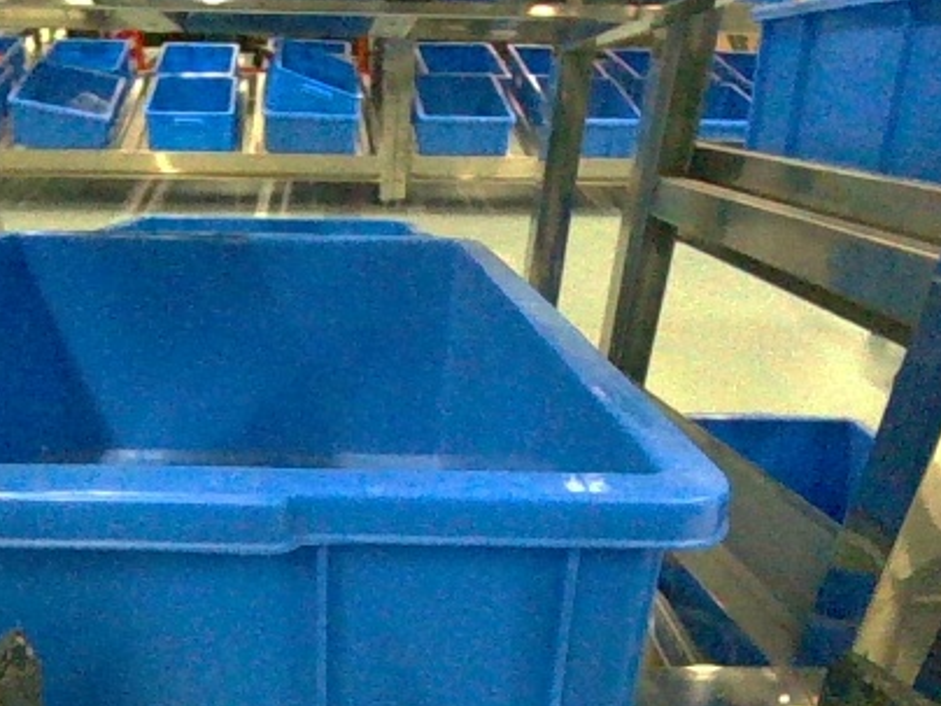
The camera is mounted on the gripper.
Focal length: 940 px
Homework: in the wrist camera image, how far above or below the gripper axis is the large blue bin at pixel (164, 672) in centimeters? -> Down 11.1 centimeters
How far should the hand move laterally to line up with the large blue bin at pixel (164, 672) in centimeters? -> Left 6.1 centimeters
How far in the gripper's pointing direction does the large blue bin at pixel (164, 672) lie beyond the fingertips in centimeters? -> 11.7 centimeters
